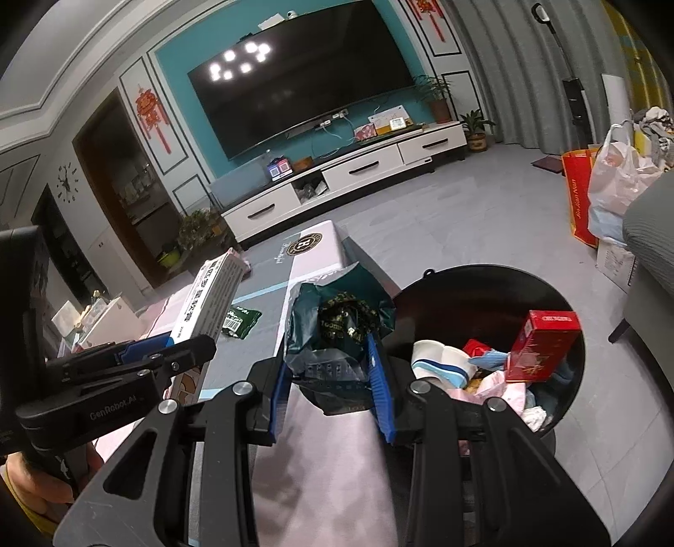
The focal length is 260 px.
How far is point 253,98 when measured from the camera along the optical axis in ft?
5.40

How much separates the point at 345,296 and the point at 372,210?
5.378 feet

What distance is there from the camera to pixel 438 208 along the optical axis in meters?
1.35

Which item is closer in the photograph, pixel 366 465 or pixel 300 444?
pixel 366 465

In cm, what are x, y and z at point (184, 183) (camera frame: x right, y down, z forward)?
(-135.5, -81.6, 196.3)

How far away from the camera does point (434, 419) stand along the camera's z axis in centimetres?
6.2

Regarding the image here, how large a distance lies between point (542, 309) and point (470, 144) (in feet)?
7.32

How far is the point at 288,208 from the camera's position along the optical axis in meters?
1.90

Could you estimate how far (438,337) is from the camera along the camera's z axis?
31.0 centimetres

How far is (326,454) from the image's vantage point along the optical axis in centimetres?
18.2

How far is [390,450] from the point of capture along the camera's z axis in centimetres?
17.5

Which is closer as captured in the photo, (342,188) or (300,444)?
(300,444)

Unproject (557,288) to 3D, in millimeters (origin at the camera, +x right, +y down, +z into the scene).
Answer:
(727, 49, 611)

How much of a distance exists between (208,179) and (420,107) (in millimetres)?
1945

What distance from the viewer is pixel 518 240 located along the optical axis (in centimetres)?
86.6

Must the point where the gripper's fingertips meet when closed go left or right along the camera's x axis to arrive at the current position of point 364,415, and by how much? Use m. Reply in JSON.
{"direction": "right", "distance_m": 0.026}

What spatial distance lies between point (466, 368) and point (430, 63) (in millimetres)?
2448

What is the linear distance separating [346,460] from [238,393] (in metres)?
0.16

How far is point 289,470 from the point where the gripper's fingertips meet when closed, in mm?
151

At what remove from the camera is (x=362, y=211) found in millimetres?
1735

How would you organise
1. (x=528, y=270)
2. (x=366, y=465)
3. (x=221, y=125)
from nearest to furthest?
(x=366, y=465), (x=528, y=270), (x=221, y=125)

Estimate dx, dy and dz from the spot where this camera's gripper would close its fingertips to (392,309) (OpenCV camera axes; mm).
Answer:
(29, -18, 4)

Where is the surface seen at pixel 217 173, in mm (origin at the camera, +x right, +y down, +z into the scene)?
(-1005, -864, 1968)

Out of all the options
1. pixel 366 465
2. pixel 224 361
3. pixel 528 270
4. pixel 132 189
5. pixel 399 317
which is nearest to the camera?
pixel 366 465

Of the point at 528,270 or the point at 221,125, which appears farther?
the point at 221,125

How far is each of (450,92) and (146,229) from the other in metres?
3.81

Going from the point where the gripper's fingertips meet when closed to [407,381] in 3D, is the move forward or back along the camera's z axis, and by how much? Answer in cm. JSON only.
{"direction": "back", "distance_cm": 4.6}
